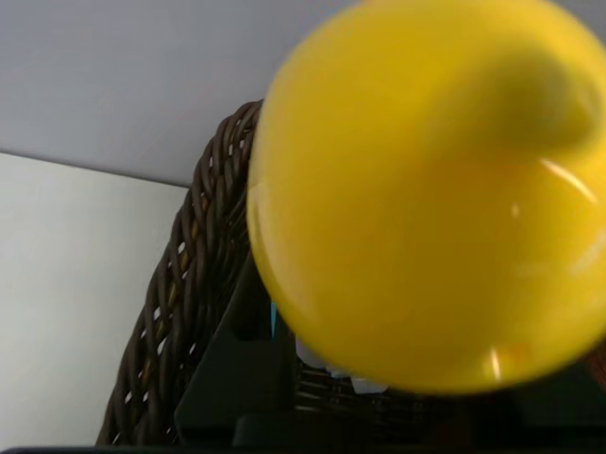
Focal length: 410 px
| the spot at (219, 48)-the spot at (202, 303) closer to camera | The spot at (202, 303) |
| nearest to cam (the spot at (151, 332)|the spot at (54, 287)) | The spot at (151, 332) |
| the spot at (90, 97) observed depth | 22cm |
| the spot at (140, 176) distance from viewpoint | 28cm |
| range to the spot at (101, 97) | 22cm |
